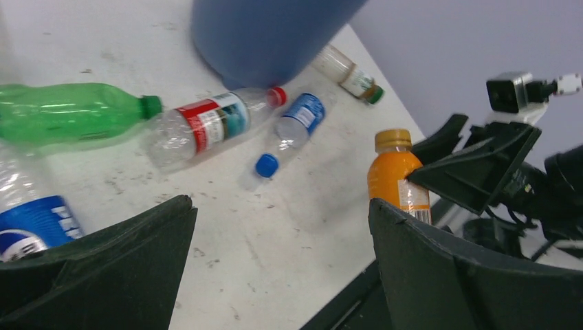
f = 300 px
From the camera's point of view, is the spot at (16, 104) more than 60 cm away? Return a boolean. false
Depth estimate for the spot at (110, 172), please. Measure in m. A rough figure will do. around 0.34 m
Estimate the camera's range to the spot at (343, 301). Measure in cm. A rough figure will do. around 43 cm
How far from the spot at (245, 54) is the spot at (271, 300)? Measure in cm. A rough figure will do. around 33 cm
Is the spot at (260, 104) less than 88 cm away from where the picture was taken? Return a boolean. true
